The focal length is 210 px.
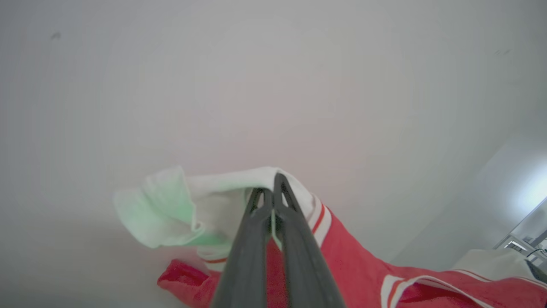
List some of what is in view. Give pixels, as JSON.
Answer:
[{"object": "garment", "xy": [363, 265]}]

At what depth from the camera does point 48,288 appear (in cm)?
28.2

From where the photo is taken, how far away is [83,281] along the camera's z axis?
0.970ft
